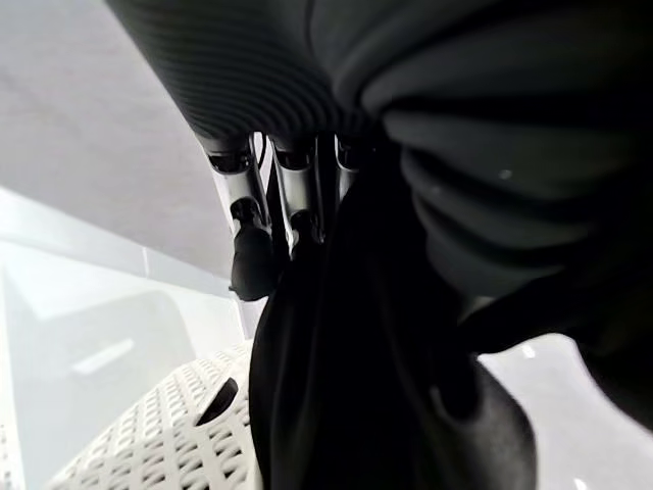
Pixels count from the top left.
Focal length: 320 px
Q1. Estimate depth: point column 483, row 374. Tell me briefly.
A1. Approximately 83 mm.

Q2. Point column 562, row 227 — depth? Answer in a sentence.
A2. Its depth is about 61 mm.

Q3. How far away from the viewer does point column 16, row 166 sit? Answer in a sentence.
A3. It's roughly 530 mm from the lens.

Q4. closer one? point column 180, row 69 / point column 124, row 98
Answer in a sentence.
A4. Point column 180, row 69 is closer.

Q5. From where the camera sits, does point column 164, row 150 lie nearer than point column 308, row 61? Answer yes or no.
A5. no

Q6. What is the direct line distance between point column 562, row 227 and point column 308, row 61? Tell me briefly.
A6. Approximately 59 mm.

